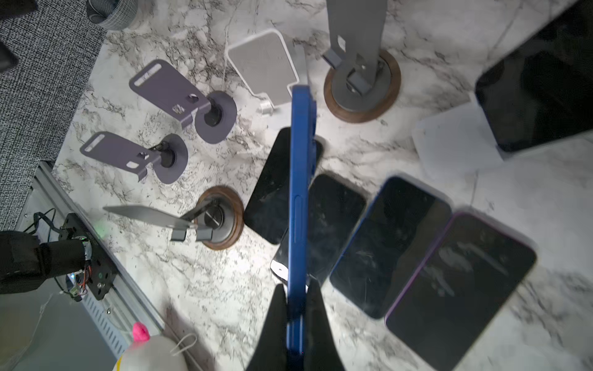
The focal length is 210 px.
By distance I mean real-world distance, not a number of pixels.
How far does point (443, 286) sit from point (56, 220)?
76.9 centimetres

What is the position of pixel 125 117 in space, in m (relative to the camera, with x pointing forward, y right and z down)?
(0.441, -0.345, -0.120)

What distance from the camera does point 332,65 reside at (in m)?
0.228

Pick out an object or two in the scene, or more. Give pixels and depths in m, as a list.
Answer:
- blue phone (301, 192): 0.082 m

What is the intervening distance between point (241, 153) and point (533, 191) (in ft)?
1.122

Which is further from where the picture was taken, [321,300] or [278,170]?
[278,170]

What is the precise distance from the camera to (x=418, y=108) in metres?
0.244

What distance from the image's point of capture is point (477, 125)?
0.216 m

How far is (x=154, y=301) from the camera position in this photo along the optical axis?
363 mm

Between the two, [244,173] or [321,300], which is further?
[244,173]

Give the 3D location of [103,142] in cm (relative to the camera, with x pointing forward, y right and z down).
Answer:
(27.9, -24.8, -4.5)

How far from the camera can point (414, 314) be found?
221 millimetres

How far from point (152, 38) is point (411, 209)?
55.8 centimetres

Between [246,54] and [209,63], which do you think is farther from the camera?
[209,63]

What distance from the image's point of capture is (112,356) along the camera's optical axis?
386 millimetres

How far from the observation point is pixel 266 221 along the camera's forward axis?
0.961 feet

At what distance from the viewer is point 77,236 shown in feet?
1.463

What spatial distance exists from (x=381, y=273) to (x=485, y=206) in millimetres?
125
